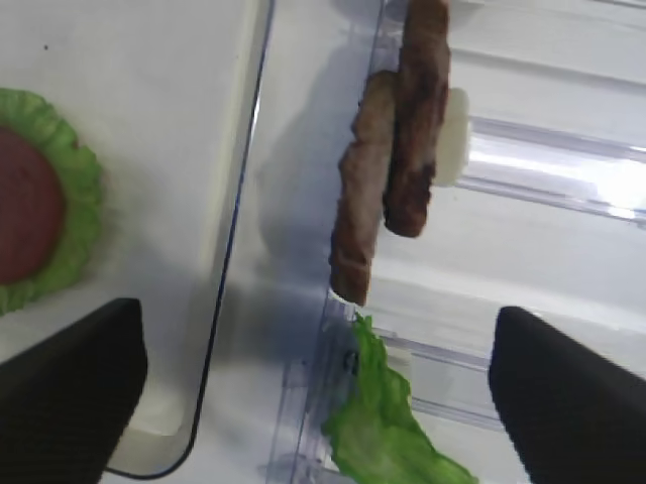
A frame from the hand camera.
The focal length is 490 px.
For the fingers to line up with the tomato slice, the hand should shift 14.4 cm to the left.
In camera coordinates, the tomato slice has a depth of 24.1 cm.
